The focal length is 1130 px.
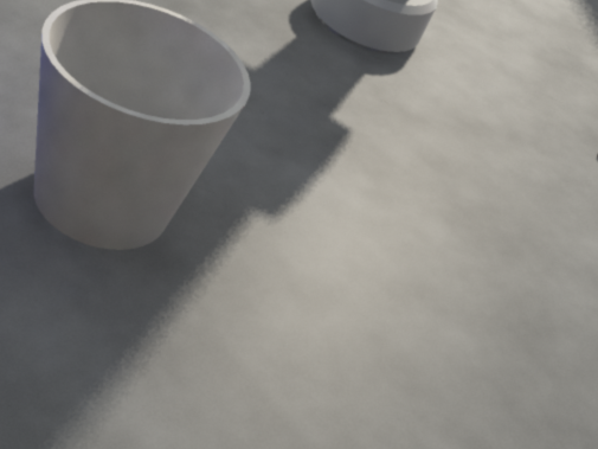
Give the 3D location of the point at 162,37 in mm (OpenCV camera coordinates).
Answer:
(-60, -82, 492)

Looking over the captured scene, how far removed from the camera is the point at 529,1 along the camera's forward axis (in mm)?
851

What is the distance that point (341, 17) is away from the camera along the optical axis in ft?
2.267

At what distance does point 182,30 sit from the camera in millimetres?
489

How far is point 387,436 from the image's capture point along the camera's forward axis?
45.4 centimetres

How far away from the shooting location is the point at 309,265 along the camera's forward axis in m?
0.519

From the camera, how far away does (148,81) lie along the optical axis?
501mm

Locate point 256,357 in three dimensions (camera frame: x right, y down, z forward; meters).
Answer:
(-0.018, 0.054, 0.461)

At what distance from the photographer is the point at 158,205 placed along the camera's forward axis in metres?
0.465

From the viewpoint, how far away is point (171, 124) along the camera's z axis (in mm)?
425

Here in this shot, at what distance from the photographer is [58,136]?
17.45 inches
